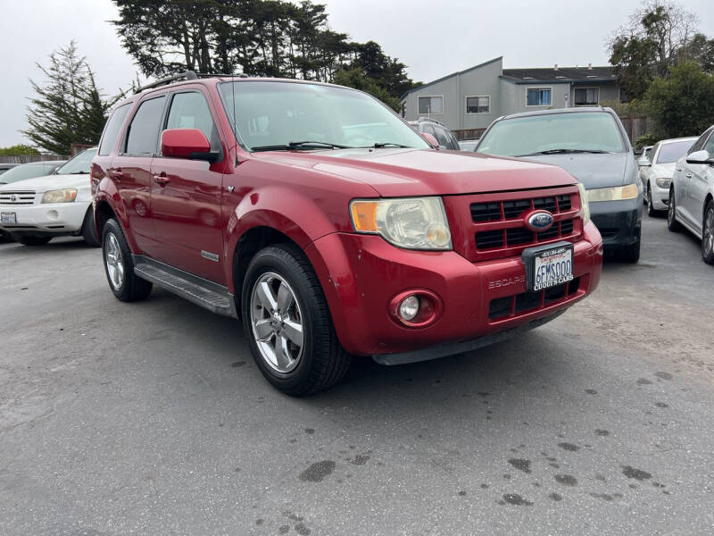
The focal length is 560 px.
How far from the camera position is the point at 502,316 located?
2.65 metres

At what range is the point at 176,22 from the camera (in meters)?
34.6

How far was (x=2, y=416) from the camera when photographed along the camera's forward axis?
9.80ft

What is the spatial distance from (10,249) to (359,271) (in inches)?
375

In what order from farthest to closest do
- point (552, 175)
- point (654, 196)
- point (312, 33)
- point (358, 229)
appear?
point (312, 33)
point (654, 196)
point (552, 175)
point (358, 229)

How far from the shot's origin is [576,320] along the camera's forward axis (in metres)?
4.22

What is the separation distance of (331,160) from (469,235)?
2.90 feet

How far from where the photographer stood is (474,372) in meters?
3.27

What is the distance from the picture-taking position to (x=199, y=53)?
35.5 metres

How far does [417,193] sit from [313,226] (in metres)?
0.51

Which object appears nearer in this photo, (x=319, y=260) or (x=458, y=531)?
(x=458, y=531)

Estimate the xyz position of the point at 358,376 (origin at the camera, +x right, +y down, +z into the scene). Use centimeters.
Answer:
(1, 63, 326)

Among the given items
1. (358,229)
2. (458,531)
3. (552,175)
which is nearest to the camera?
(458,531)

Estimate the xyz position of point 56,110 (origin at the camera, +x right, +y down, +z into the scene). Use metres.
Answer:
(-15.95, -8.37, 29.72)

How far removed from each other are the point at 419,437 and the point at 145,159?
3089mm

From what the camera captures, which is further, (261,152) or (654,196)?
(654,196)

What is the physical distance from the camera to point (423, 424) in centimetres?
268

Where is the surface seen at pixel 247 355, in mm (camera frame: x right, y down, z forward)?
(-722, 580, 3693)

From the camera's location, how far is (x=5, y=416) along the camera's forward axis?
9.80 ft

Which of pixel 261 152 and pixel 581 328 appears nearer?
pixel 261 152

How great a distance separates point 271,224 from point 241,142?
2.61ft

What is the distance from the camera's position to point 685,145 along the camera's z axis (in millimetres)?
10047

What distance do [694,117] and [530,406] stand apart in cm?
2367
